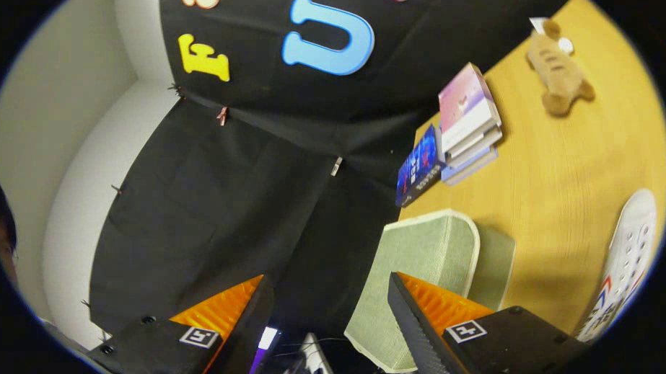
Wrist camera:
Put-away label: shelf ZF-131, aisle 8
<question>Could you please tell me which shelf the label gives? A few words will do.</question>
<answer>Shelf ZF-131</answer>
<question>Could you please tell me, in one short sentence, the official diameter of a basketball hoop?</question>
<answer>A standard basketball hoop is 18 inches (about 46 cm) in diameter.</answer>
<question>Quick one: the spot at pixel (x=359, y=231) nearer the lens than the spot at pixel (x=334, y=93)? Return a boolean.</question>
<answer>false</answer>
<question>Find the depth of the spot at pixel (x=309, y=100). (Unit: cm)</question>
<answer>roughly 103.1 centimetres</answer>
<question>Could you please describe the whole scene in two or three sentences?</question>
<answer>A wood-toned surface holds a small stack of books, a dark blue book-like item, a green fabric container, a brown plush toy and a white shoe. Black cloth with colorful letters hangs behind it, next to a pale wall. Two dark gripper fingers with orange parts reach in from the bottom of the view.</answer>
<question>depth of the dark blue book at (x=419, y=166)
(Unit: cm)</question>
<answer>roughly 69.5 centimetres</answer>
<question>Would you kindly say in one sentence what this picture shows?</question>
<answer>It shows a gripper's wide-angle view of assorted items on a wood-toned surface in front of a black cloth backdrop.</answer>
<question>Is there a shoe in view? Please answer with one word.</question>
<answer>Yes</answer>
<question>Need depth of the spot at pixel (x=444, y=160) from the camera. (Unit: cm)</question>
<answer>roughly 55.9 centimetres</answer>
